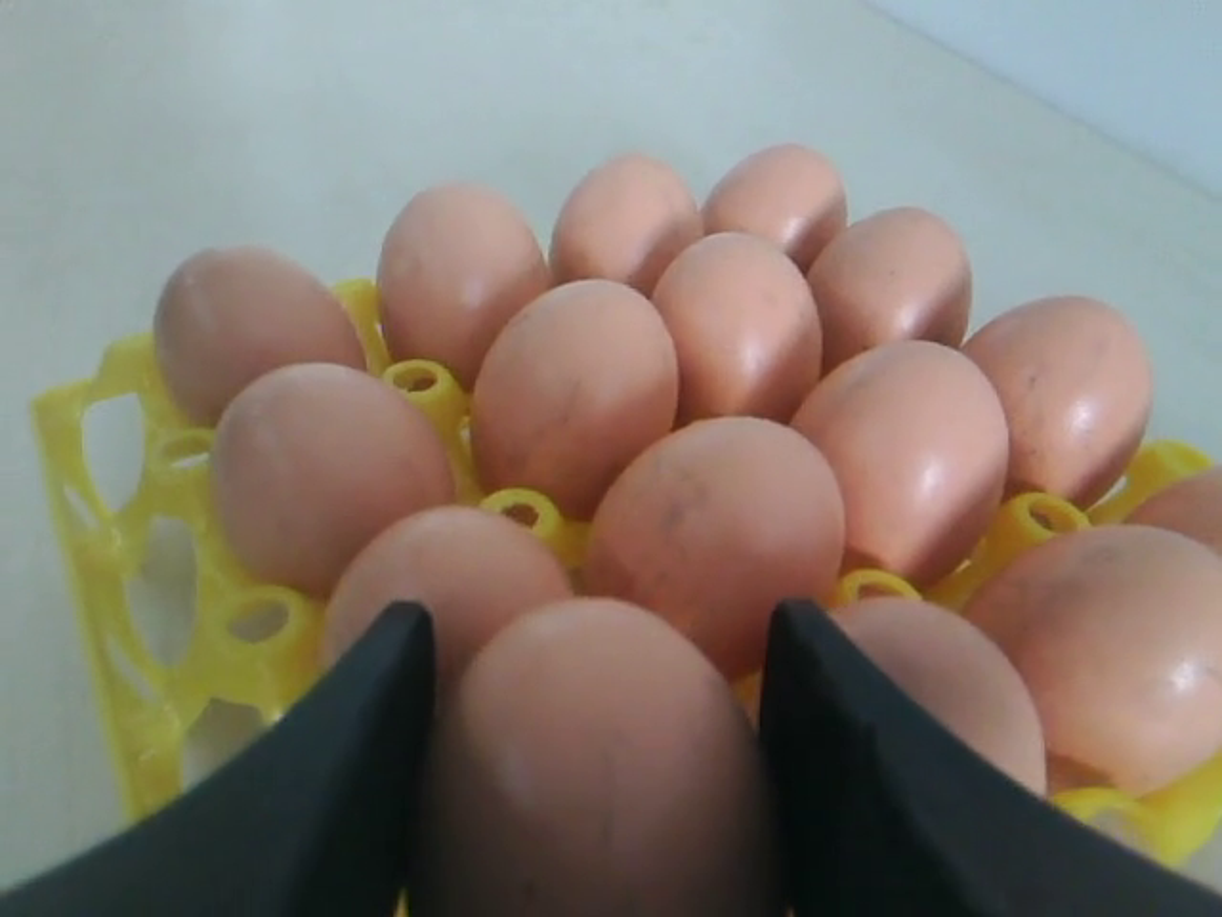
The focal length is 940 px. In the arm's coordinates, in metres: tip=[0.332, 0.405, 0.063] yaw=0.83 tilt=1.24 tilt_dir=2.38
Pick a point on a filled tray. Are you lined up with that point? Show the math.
Filled tray: at (115, 572)
Spot straight below the gripper: (603, 670)
Error right in the image ≈ -0.095 m
Error up in the image ≈ 0.057 m
Image right, in the arm's axes = (cos(yaw), sin(yaw)) = (cos(0.83), sin(0.83)) = (0.675, 0.738)
Image up, in the arm's axes = (-sin(yaw), cos(yaw)) = (-0.738, 0.675)
Move = error right · image right + error up · image up = -0.095 · (0.675, 0.738) + 0.057 · (-0.738, 0.675) = (-0.106, -0.032) m
Goal = tip + move = (0.332, 0.405) + (-0.106, -0.032) = (0.226, 0.373) m
Length of the move = √((-0.106)² + (-0.032)²) = 0.111 m
Lined up (within 0.02 m)? 0.111 ≥ 0.02, so no
